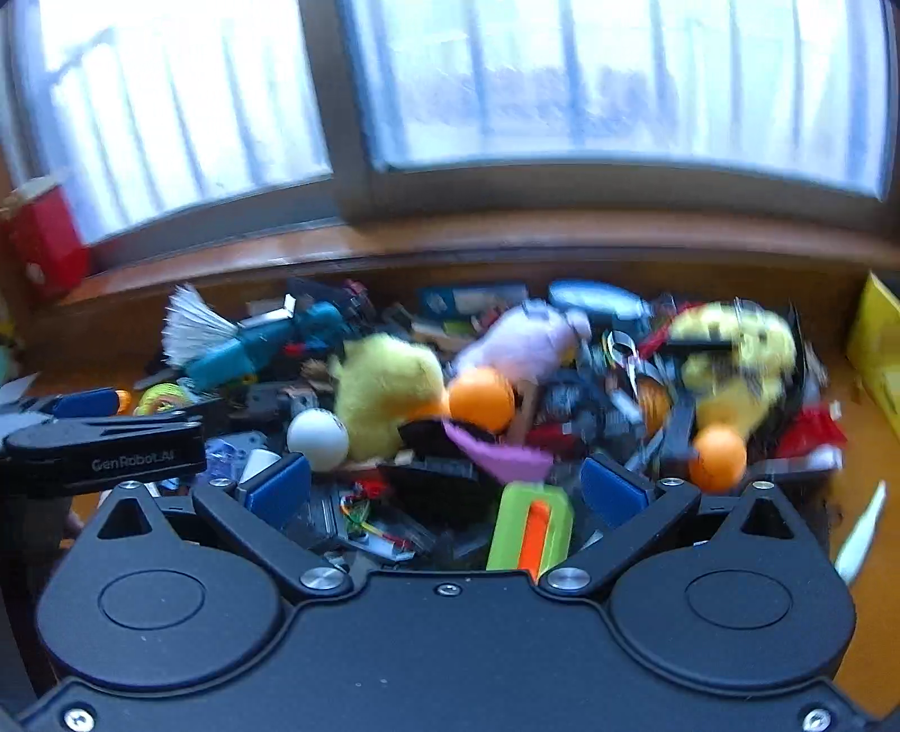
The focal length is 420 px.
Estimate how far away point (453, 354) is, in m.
0.330
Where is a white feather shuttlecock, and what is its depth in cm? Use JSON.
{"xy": [195, 329], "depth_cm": 30.7}
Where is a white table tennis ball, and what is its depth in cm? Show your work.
Pixel: (316, 433)
Edges: (293, 418), (344, 459)
Apparent size = sqrt((344 - 293)^2 + (459 - 418)^2) = 65 px
Real size ≈ 4.1 cm
Distance from the camera = focal length * real size / apparent size = 420 * 4.1 / 65 = 26.5 cm
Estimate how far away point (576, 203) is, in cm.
38.1
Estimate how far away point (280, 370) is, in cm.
32.0
